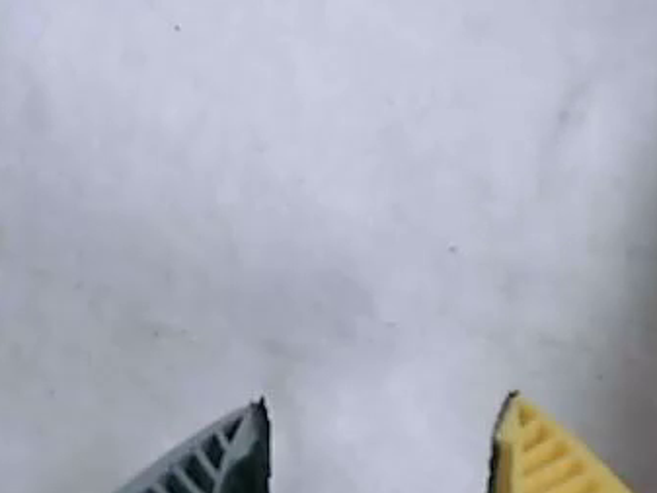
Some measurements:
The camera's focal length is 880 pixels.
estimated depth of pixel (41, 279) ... 155 mm
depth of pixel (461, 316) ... 153 mm
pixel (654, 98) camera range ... 154 mm
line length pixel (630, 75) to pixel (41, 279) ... 109 mm
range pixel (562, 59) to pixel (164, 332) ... 84 mm
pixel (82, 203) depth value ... 156 mm
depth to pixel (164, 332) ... 154 mm
